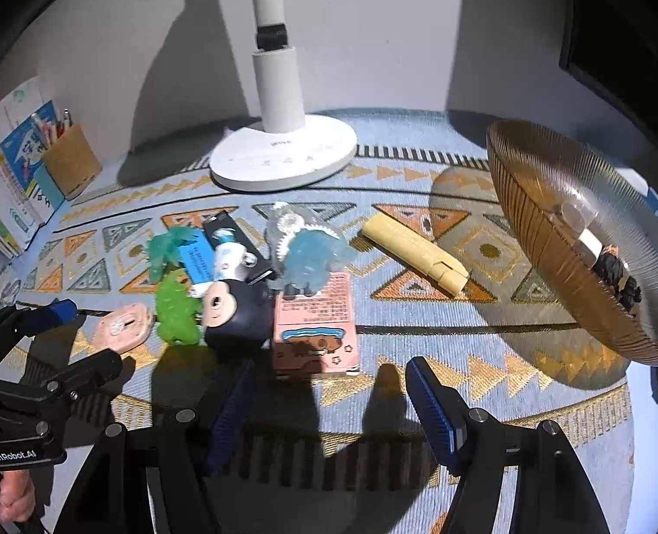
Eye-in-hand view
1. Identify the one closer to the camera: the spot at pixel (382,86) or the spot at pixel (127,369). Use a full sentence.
Out of the spot at pixel (382,86) and the spot at pixel (127,369), closest to the camera is the spot at pixel (127,369).
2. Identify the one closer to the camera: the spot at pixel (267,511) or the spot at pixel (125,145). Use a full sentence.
Out of the spot at pixel (267,511) and the spot at pixel (125,145), closest to the camera is the spot at pixel (267,511).
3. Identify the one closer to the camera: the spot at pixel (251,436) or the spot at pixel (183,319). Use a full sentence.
Out of the spot at pixel (251,436) and the spot at pixel (183,319), closest to the camera is the spot at pixel (251,436).
